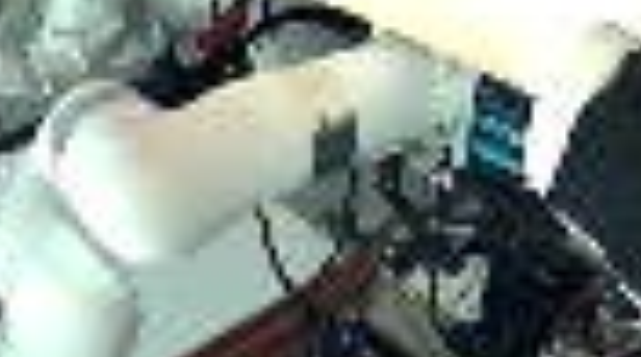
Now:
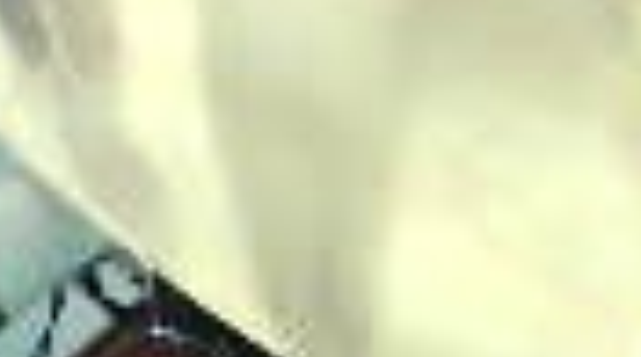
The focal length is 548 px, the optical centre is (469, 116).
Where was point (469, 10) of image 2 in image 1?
out of view
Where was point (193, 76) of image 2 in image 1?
out of view
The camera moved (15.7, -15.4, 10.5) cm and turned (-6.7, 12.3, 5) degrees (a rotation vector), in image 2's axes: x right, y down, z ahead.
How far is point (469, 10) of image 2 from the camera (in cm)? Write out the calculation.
Match in image 1: out of view, so can't triangulate
Depth ≈ 13.1 cm
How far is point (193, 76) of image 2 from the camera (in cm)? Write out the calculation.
Match in image 1: out of view, so can't triangulate
Depth ≈ 19.0 cm
